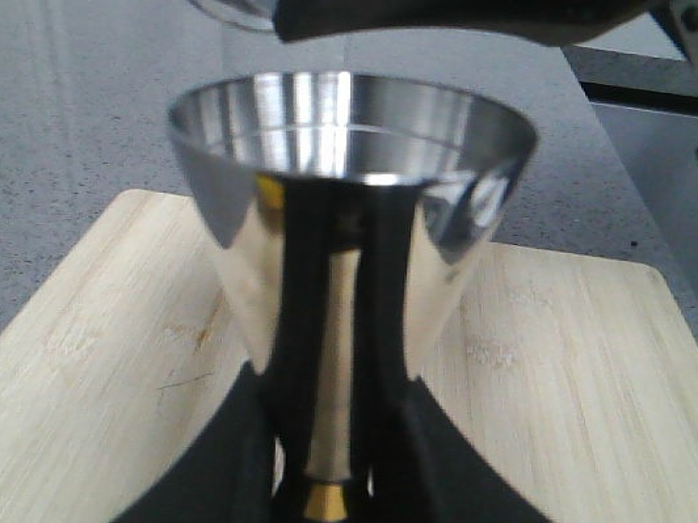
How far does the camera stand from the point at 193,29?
632 millimetres

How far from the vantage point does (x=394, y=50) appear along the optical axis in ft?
2.117

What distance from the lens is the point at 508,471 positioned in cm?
22.4

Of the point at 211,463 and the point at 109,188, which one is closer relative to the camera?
the point at 211,463

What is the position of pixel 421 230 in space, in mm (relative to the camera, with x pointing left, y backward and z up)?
(-8, -69, 3)

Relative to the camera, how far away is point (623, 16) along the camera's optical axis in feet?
0.403

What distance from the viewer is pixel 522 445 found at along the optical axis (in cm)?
23.3

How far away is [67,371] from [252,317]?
18.0 cm

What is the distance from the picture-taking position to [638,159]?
2.578 feet

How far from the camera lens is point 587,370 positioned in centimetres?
26.8

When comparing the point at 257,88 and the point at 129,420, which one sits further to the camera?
the point at 129,420

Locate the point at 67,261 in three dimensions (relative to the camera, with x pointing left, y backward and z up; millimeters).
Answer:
(125, -286, 0)

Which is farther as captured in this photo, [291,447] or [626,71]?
[626,71]

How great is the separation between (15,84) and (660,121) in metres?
0.675

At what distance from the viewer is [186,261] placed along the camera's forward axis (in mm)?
295

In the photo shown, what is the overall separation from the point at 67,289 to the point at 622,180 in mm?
367
